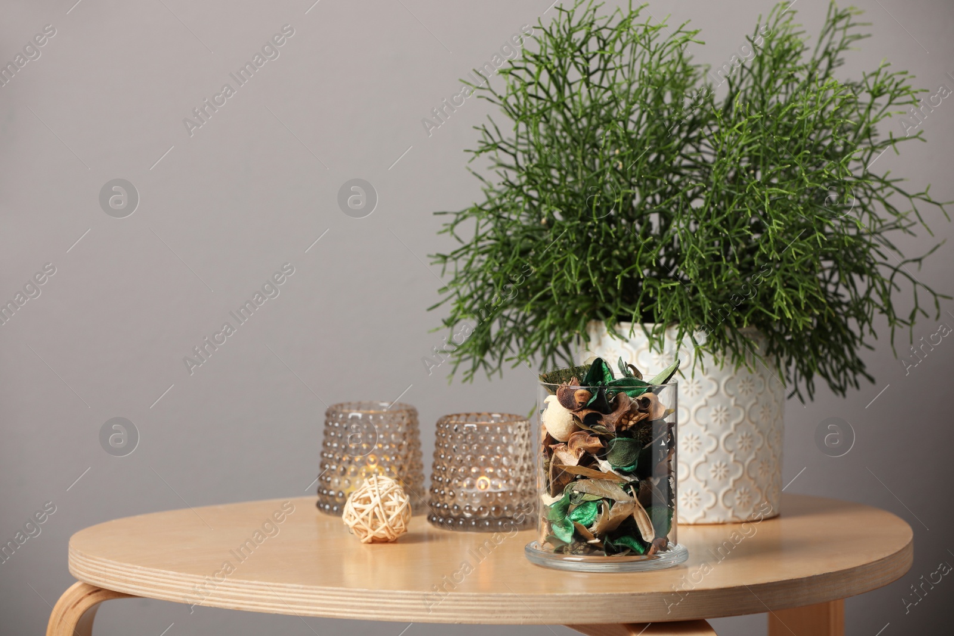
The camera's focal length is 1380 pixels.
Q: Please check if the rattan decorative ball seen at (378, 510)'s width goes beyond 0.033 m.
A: Yes.
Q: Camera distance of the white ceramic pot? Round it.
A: 1.09 m.
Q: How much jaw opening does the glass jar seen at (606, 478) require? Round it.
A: 0.12 m.
